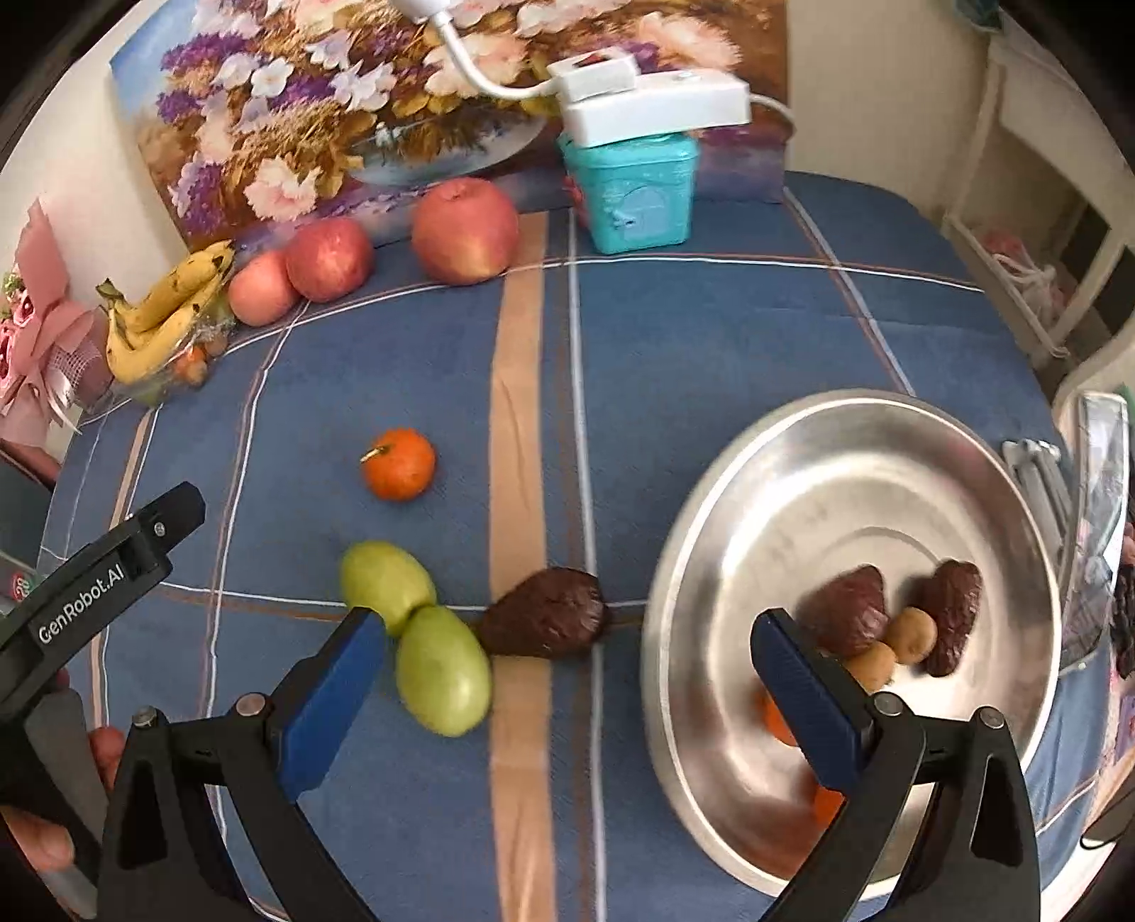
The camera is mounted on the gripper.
Input: If you faced the camera, which of your ears, right or left, would be farther from the steel plate at pixel x=837, y=481?
Output: Right
Input: Pushing the steel plate at pixel x=837, y=481 from its right side in the image, would it travel toward the middle or the edge of the photo?
Output: The middle
